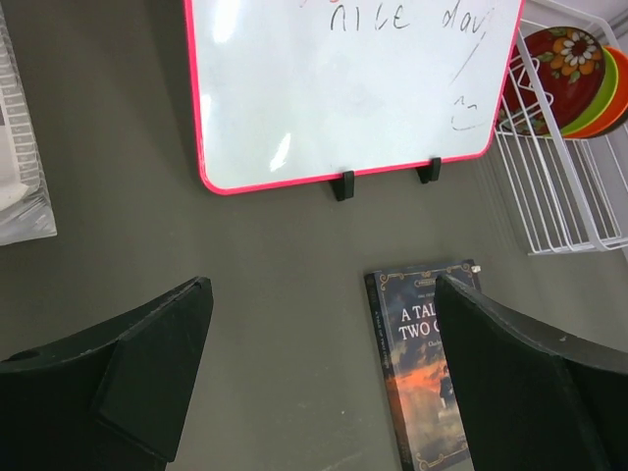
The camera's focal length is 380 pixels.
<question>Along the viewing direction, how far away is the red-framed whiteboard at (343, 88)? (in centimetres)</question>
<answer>38.5 centimeters</answer>
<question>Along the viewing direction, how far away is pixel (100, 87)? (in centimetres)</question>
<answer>35.7 centimeters</answer>
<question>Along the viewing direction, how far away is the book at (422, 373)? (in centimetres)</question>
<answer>40.6 centimeters</answer>
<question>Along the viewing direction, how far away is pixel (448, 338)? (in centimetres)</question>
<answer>13.1 centimeters</answer>
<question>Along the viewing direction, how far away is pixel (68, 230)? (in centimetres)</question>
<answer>31.3 centimeters</answer>
